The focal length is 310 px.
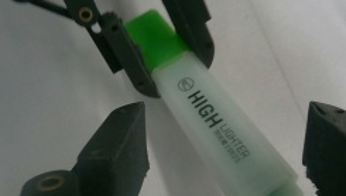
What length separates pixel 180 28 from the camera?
14.8 cm

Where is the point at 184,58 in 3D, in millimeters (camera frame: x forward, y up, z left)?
(144, 18, -6)

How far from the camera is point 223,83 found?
184mm

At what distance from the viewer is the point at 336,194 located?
0.258 ft

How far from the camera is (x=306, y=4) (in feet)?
0.705

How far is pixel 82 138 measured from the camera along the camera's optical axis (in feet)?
0.546

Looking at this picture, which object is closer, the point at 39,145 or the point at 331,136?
the point at 331,136

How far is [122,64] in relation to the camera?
0.442ft

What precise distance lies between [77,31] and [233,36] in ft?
0.323

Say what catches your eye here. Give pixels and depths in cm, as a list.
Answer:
- highlighter (216, 128): 12.2 cm

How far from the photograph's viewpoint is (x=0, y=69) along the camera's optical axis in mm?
182

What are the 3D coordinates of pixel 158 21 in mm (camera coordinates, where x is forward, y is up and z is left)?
(163, 40, 7)

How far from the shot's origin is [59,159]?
0.530 ft

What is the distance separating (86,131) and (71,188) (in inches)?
4.20

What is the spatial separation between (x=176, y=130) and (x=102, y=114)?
0.136ft

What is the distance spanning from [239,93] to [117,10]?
0.095m

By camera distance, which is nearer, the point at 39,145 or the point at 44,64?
the point at 39,145

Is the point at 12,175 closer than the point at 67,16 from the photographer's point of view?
No
